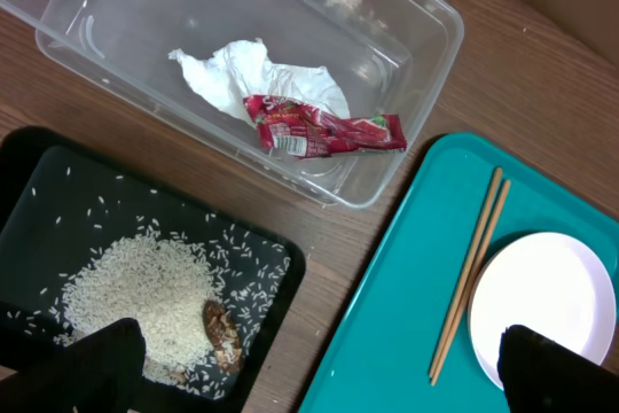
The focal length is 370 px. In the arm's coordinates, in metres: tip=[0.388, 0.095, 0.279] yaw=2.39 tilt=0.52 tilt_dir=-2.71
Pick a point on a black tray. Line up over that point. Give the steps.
Black tray: pixel (2, 271)
Spot straight below the gripper: (263, 246)
Offset right in the image ≈ -0.228 m
Offset up in the image ≈ -0.020 m
Image right, in the arm's axes = (cos(yaw), sin(yaw)) = (cos(2.39), sin(2.39)) = (-0.731, 0.683)
Image up, in the arm's axes = (-sin(yaw), cos(yaw)) = (-0.683, -0.731)
Move = offset right · image right + offset up · image up = -0.228 · (-0.731, 0.683) + (-0.020) · (-0.683, -0.731) = (0.180, -0.141) m
Goal = tip + move = (0.388, 0.095) + (0.180, -0.141) = (0.568, -0.046) m
Length of the move = √(0.180² + (-0.141)²) = 0.229 m
Lined up to begin with (within 0.02 m)? 0.229 ≥ 0.02, so no
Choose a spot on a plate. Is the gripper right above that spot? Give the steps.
Plate: pixel (545, 286)
Spot straight below the gripper: (263, 246)
Offset right in the image ≈ 0.319 m
Offset up in the image ≈ -0.050 m
Image right, in the arm's axes = (cos(yaw), sin(yaw)) = (cos(2.39), sin(2.39)) = (-0.731, 0.683)
Image up, in the arm's axes = (-sin(yaw), cos(yaw)) = (-0.683, -0.731)
Move = offset right · image right + offset up · image up = 0.319 · (-0.731, 0.683) + (-0.050) · (-0.683, -0.731) = (-0.199, 0.254) m
Goal = tip + move = (0.388, 0.095) + (-0.199, 0.254) = (0.189, 0.349) m
Length of the move = √((-0.199)² + 0.254²) = 0.323 m
Lined up (within 0.02 m)? 0.323 ≥ 0.02, so no
